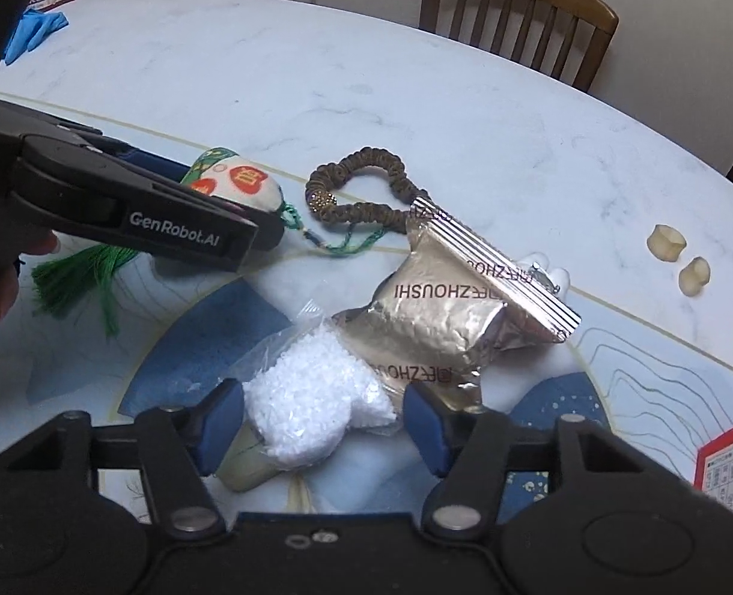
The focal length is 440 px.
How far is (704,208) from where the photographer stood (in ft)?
1.113

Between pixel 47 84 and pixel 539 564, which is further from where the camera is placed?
pixel 47 84

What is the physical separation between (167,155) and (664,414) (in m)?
0.360

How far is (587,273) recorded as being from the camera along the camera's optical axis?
264 millimetres

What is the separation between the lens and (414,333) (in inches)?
6.96

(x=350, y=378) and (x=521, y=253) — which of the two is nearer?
(x=350, y=378)

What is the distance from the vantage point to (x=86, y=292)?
0.688 feet

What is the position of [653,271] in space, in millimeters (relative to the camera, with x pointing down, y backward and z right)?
(-17, -276, 209)

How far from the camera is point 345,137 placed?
1.012 feet

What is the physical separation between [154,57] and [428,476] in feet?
1.426

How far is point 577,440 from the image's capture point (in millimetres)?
81

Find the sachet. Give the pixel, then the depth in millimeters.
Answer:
[239,185], 210 millimeters

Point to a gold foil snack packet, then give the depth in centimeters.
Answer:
[456,319], 17.3 centimeters

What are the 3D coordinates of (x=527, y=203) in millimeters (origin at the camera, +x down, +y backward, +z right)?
(-64, -293, 112)

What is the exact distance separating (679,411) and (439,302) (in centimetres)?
17.6

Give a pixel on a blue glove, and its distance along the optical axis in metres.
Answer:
(33, 31), 0.380 metres

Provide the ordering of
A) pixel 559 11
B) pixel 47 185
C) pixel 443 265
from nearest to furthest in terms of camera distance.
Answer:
1. pixel 47 185
2. pixel 443 265
3. pixel 559 11

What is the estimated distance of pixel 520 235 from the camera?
274 millimetres

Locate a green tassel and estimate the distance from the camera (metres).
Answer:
(77, 278), 0.210 metres

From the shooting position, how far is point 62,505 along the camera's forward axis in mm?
50

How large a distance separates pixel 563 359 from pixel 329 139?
21.3cm
